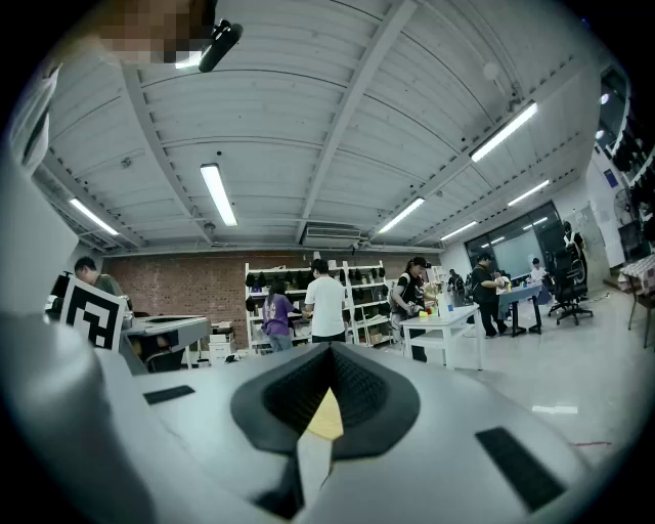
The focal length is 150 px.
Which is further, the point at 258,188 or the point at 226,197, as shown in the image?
the point at 258,188

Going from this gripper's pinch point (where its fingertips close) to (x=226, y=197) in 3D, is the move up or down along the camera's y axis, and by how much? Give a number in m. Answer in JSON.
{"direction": "up", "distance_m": 0.952}

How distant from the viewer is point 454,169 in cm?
181.9

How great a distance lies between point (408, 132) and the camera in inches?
57.44

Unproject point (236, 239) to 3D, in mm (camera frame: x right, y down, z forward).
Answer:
(-2383, -675, 3514)

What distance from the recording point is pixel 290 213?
292.1 centimetres

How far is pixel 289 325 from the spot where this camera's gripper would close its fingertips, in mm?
3005

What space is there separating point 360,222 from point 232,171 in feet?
8.974

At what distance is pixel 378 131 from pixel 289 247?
291.1cm

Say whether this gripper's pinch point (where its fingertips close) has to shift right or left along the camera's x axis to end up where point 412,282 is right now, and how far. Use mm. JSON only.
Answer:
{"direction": "right", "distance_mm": 1093}

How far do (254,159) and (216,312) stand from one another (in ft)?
9.954

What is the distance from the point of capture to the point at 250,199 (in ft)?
7.601

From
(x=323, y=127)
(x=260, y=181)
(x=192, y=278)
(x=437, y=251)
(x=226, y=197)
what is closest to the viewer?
(x=323, y=127)

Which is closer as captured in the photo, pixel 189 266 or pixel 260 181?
pixel 260 181

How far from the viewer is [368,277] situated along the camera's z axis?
145.96 inches

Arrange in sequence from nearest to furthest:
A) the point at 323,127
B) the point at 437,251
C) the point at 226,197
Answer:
the point at 323,127 < the point at 226,197 < the point at 437,251

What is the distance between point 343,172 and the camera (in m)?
2.107

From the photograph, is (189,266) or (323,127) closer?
(323,127)

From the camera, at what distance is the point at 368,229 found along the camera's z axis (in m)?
3.887

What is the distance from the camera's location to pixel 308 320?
2792 millimetres

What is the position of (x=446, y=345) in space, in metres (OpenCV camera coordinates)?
(1.010, 0.689, 1.071)

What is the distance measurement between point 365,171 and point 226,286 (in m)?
3.540

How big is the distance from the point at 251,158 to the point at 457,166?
303.5cm

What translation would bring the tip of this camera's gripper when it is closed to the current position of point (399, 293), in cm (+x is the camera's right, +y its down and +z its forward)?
(89.0, 29.0, 176.6)

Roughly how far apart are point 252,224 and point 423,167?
3.430m

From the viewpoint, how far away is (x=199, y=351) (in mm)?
2260

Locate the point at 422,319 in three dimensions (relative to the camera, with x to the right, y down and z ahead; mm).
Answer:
(1005, 588, 1507)
